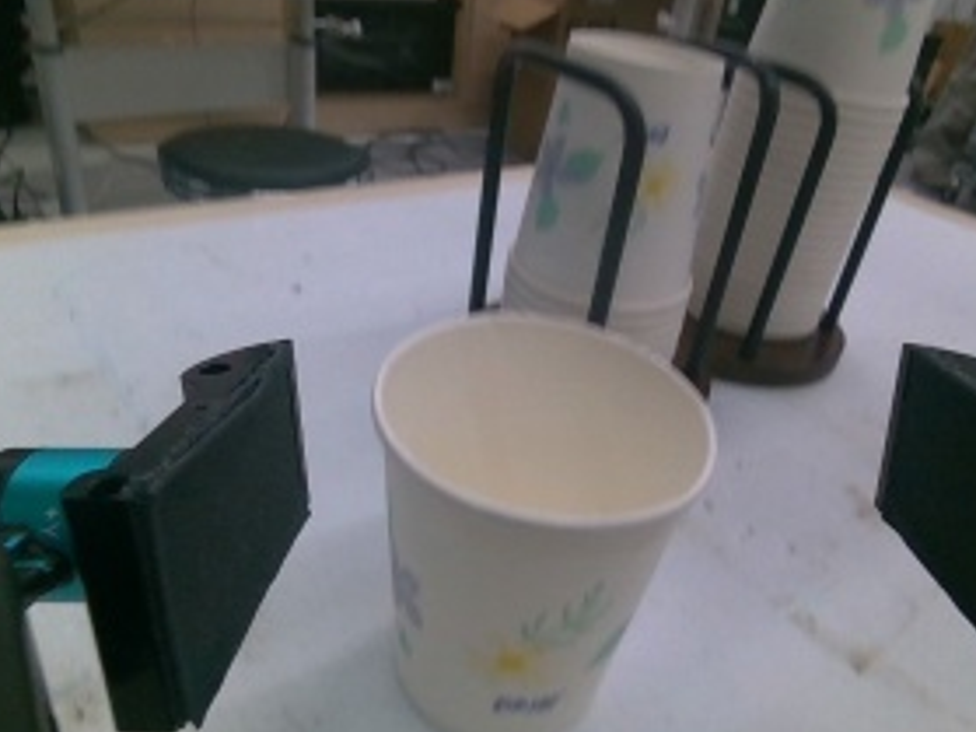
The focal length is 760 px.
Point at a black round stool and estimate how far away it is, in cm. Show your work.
Location: (229, 159)
Edges: (159, 162), (365, 162)
Size in pixels = 365 − 159 = 206 px
Real size ≈ 29.4 cm
Depth = focal length × real size ÷ size in pixels = 760 × 29.4 ÷ 206 = 108.5 cm
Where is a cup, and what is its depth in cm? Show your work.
Location: (547, 432)
Edges: (534, 318), (570, 723)
Size in pixels = √((570 − 534)² + (723 − 318)²) = 407 px
Real size ≈ 9.5 cm
Depth = focal length × real size ÷ size in pixels = 760 × 9.5 ÷ 407 = 17.7 cm
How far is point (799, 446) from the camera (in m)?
0.302
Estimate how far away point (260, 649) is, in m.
0.189
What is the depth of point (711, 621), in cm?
21.8
